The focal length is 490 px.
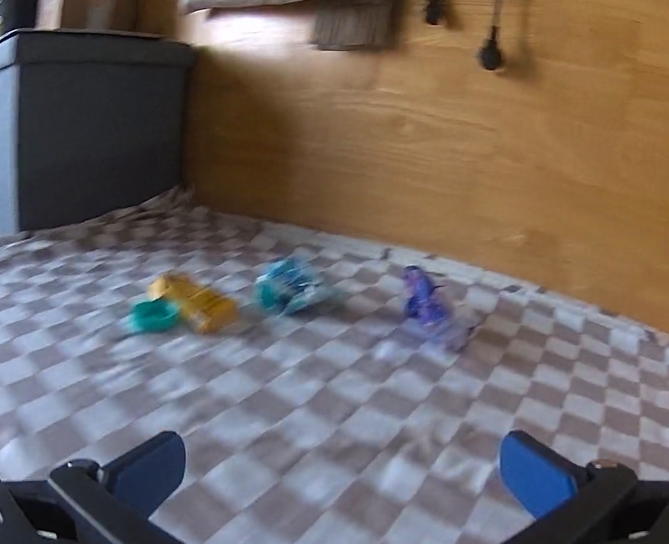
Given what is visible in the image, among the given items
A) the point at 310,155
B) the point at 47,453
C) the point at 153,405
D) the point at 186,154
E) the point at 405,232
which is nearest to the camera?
the point at 47,453

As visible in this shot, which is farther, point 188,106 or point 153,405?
point 188,106

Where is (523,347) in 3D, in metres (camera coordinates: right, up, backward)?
(0.213, -0.083, -0.514)

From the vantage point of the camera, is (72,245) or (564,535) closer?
(564,535)

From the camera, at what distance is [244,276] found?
0.644 meters

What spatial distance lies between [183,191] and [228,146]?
0.486ft

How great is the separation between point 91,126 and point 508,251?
0.695 meters

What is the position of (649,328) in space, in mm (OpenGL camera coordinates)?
(400, -64, -524)

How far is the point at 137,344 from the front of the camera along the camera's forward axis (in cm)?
44.4

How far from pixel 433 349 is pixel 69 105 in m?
0.679

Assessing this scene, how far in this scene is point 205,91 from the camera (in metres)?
0.873

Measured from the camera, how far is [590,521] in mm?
62

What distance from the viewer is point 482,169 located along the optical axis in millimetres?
620

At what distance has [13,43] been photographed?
22.23 inches

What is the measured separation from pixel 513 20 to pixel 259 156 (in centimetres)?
47.8

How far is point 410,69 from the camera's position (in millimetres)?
642

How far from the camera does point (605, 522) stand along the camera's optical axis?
0.212 feet

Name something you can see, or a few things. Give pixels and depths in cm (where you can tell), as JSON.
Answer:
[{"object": "light blue wrapper", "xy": [290, 286], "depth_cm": 52.9}, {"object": "purple wrapper", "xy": [428, 304], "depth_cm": 47.8}, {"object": "teal ring", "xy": [152, 317]}, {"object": "yellow carton", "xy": [197, 304], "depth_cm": 48.3}]
